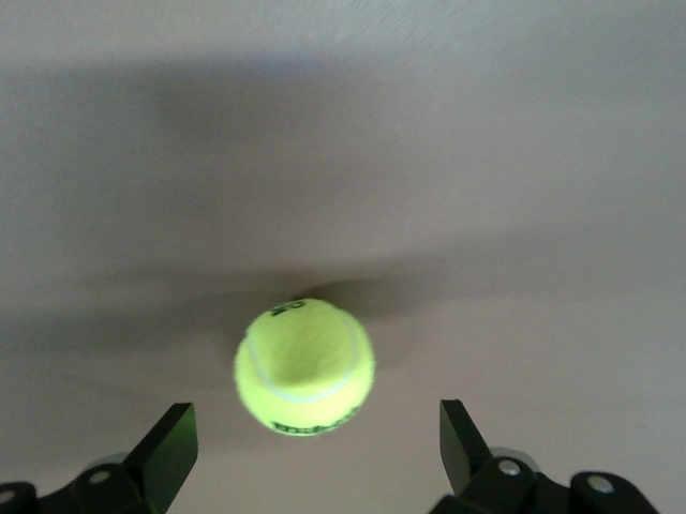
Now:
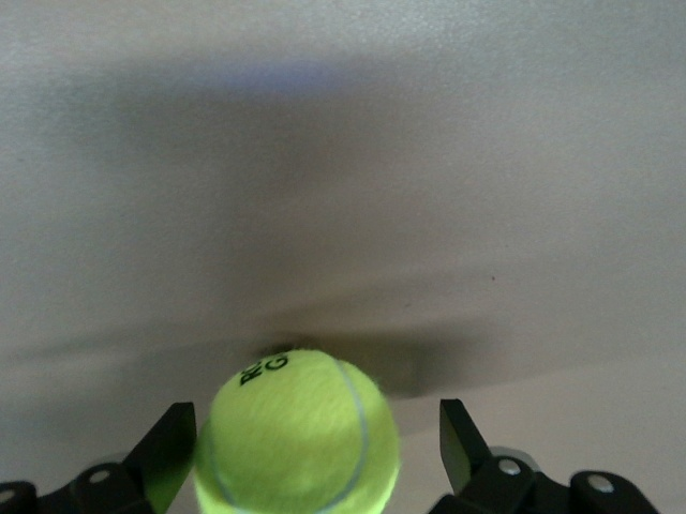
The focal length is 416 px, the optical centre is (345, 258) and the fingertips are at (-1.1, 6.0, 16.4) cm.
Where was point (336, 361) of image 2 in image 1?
[337, 307]
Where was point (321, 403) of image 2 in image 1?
[328, 329]
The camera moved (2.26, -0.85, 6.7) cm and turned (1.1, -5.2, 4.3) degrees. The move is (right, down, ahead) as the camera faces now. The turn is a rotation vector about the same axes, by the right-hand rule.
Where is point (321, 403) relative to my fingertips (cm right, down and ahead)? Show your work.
Match in image 1: (328, 329)
Lens distortion: small
Corrected for the turn = (328, 329) rotated by (-1.1, 5.2, -4.3) degrees = (371, 337)
Shift in y = 337 - 403 = -66 px
Pixels from centre = 337 - 258 = 79 px
Depth = (focal length * move down - pixels from centre * move ahead) / shift = (416 * (-0.85) - 79 * 6.7) / (-66) = (-353.6 - 529.3) / (-66) = -882.9 / (-66) = 13.4 cm
Right of the camera = (x - centre x) * depth / focal length = (321 - 345) * 13.4 / 416 = -0.8 cm
Down from the camera = (y - centre y) * depth / focal length = (403 - 258) * 13.4 / 416 = 4.7 cm
From the fingertips = (right, down, depth) - fingertips = (-0.8, 4.7, 13.4) - (-1.1, 6.0, 16.4) = (0.3, -1.3, -3.0) cm
Between the fingers? maybe
